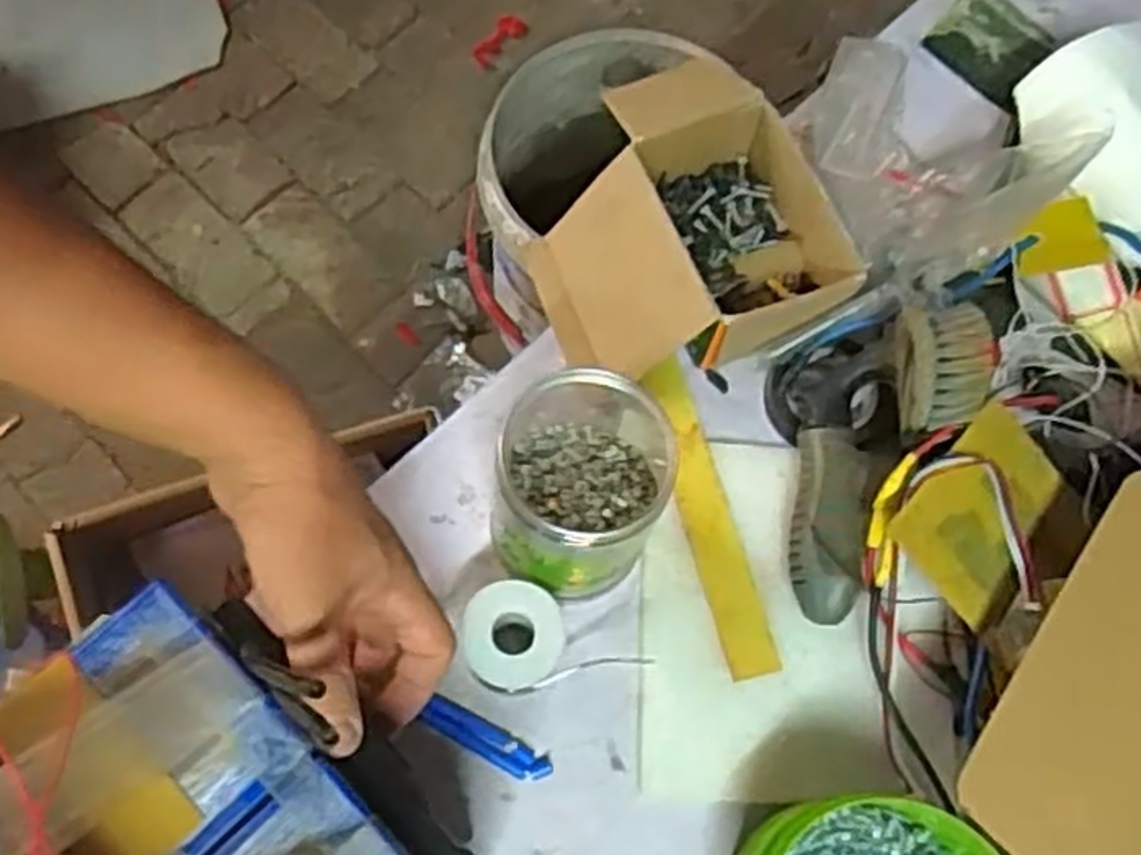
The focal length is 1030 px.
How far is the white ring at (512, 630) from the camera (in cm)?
54.1
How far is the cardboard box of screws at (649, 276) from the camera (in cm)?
60.8
